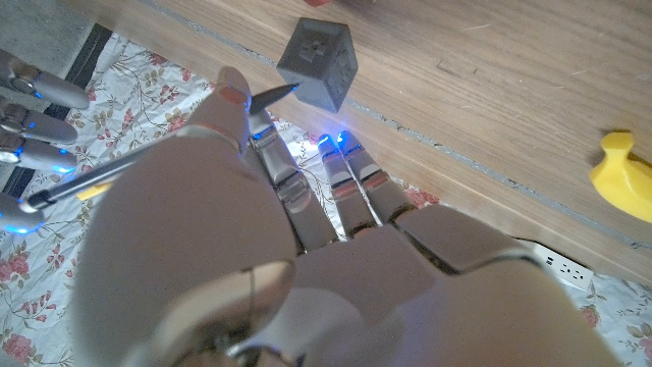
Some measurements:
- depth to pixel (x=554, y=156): 22.9 centimetres
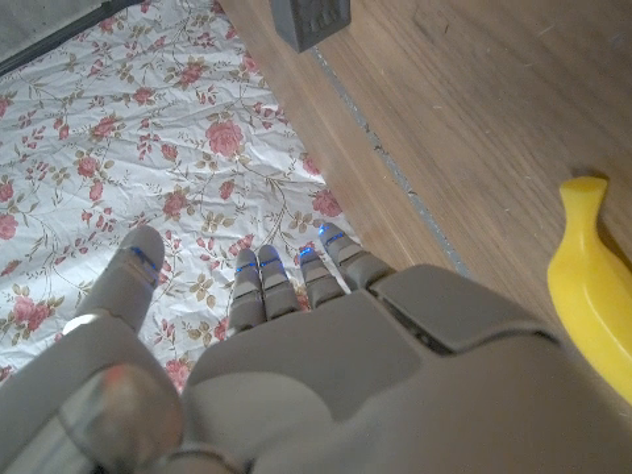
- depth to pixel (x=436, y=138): 25.0 centimetres
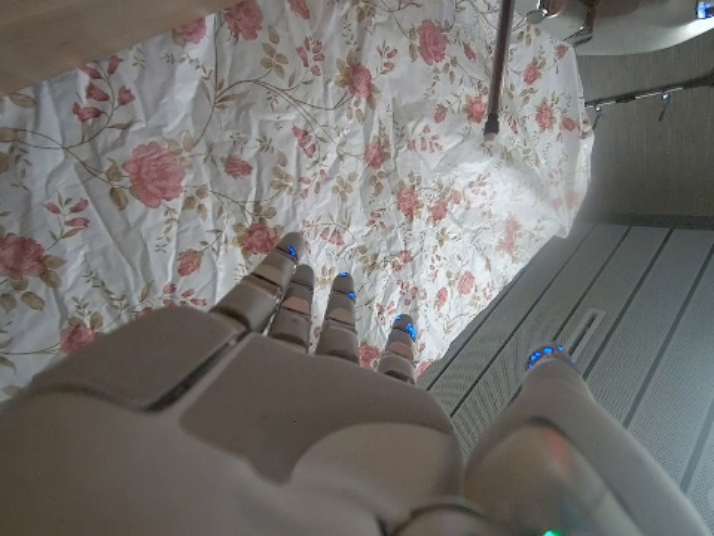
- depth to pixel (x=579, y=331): 157.3 centimetres
